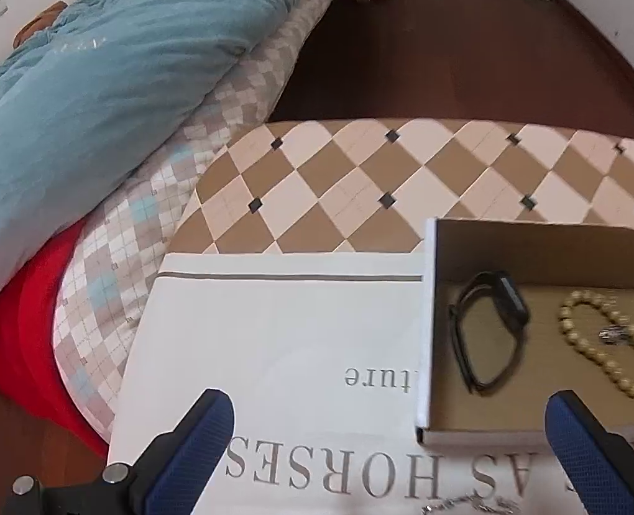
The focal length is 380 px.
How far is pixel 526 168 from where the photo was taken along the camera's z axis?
0.30m

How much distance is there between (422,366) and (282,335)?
0.13 m

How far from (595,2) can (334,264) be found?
73.00 inches

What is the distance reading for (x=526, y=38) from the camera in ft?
4.15

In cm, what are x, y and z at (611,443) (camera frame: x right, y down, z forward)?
(6.7, 4.4, 6.1)

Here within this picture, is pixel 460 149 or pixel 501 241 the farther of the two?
pixel 460 149

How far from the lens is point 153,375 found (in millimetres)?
278

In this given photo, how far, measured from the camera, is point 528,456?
182 mm

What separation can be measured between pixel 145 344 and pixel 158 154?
0.22 metres

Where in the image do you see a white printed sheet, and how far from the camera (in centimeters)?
[273, 331], 27.4 centimeters

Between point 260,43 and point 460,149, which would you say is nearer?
point 460,149

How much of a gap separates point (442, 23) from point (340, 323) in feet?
5.53

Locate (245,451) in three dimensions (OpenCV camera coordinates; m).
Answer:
(-0.053, 0.127, 0.230)

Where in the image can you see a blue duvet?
[92, 95]

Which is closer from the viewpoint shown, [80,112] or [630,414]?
[630,414]

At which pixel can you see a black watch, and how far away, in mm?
[486,328], 234 mm

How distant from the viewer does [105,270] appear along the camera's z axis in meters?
0.32

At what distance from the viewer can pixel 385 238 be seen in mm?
295

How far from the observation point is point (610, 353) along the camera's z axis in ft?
0.65

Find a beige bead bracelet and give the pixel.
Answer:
[608, 345]

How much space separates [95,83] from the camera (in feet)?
1.02
